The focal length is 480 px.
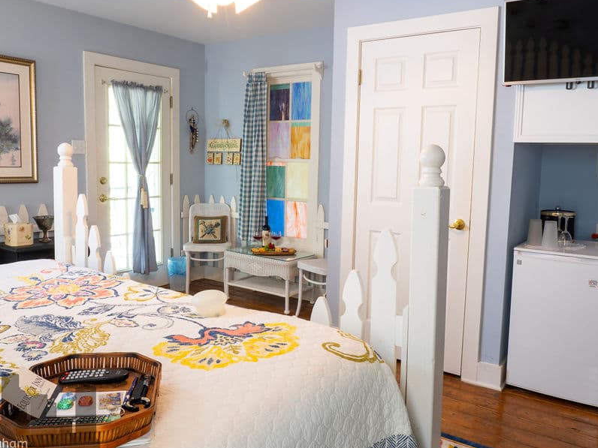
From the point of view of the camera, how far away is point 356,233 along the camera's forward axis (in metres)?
3.28

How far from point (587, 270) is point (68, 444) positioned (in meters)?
2.58

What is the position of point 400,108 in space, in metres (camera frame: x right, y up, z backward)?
(0.64, 0.73, -3.04)

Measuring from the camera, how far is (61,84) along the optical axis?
3858 millimetres

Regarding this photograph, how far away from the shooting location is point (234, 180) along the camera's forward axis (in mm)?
4988

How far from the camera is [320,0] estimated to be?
11.5 feet

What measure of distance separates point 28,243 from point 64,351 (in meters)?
2.55

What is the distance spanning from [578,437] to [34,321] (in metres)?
2.48

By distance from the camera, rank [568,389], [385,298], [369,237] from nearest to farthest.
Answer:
[385,298]
[568,389]
[369,237]

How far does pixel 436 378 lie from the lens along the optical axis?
4.89ft

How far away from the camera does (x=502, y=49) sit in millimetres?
2665

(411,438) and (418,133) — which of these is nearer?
(411,438)

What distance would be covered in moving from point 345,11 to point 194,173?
254cm

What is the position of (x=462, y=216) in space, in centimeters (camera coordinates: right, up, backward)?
(98, 5, -291)

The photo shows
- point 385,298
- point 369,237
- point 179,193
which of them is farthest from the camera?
point 179,193

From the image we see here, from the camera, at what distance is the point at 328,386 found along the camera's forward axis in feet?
4.09

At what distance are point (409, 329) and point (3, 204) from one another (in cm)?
334

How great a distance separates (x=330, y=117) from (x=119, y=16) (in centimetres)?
198

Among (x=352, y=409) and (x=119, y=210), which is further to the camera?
(x=119, y=210)

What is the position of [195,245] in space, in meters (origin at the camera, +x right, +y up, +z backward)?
(-1.01, -0.21, -4.74)

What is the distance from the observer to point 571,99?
2.54m

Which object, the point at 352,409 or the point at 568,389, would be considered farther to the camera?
the point at 568,389

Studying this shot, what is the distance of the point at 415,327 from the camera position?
1.48m
